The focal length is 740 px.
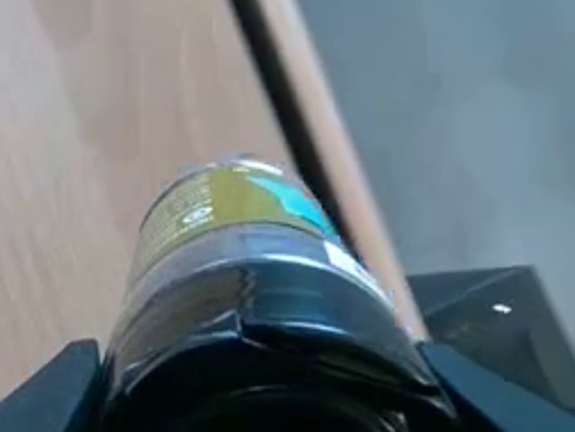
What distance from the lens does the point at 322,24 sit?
1.229 metres

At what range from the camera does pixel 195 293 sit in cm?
9.4

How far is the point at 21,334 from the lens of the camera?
0.252 metres

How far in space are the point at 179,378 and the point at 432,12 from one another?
1.287m

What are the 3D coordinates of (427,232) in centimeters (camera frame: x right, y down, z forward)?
(22.1, 2.7, 123.4)

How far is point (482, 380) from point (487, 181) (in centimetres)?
122.5

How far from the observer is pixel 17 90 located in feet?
0.862

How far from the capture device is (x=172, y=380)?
3.19 inches

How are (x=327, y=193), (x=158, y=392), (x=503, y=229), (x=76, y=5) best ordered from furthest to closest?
(x=503, y=229)
(x=327, y=193)
(x=76, y=5)
(x=158, y=392)

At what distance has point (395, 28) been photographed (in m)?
1.268

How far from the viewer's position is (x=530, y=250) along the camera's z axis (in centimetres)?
128.6

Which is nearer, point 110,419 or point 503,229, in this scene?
point 110,419

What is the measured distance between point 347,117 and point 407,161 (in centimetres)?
12.1

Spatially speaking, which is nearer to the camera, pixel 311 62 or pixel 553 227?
pixel 311 62

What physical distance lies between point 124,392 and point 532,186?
50.95 inches

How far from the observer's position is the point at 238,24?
0.307 meters

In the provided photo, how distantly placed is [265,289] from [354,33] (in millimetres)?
1196

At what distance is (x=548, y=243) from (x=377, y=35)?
44.9cm

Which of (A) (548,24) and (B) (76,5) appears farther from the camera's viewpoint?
(A) (548,24)

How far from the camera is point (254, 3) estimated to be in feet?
1.036

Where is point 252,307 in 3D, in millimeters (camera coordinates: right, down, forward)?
(-4, 11, 87)

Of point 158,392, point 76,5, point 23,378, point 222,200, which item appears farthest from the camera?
point 76,5

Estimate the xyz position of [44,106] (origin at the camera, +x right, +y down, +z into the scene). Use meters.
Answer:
(-0.090, -0.040, 0.265)
